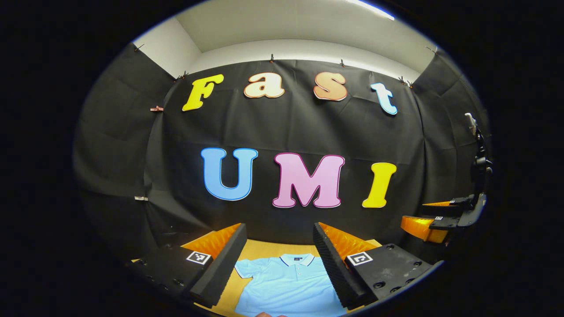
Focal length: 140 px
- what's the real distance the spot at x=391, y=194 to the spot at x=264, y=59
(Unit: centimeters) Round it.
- 137 centimeters.
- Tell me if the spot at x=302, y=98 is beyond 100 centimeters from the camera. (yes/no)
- No.
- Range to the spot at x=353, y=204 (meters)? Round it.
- 0.69 meters.
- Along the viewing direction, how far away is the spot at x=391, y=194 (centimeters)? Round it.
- 68 centimeters.
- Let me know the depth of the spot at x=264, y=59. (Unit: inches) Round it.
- 31 inches.
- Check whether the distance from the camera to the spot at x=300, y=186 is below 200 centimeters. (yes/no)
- Yes.
